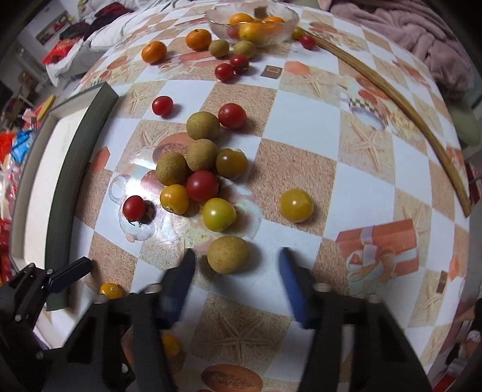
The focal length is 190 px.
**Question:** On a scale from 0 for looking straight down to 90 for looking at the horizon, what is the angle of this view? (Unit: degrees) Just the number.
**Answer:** 16

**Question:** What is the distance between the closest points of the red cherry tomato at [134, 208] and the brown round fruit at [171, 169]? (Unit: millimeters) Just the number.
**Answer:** 21

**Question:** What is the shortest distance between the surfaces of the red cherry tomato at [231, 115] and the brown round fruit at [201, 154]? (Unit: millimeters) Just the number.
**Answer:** 20

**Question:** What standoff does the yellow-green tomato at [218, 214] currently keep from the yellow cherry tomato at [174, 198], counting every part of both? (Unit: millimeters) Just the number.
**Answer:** 12

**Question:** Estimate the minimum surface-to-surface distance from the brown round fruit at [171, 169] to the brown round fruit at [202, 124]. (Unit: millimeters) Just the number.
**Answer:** 17

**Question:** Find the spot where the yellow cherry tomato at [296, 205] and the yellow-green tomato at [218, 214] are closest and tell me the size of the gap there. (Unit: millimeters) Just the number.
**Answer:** 29

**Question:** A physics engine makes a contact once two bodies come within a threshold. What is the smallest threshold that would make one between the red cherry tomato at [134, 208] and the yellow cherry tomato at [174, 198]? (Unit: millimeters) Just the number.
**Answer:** 18

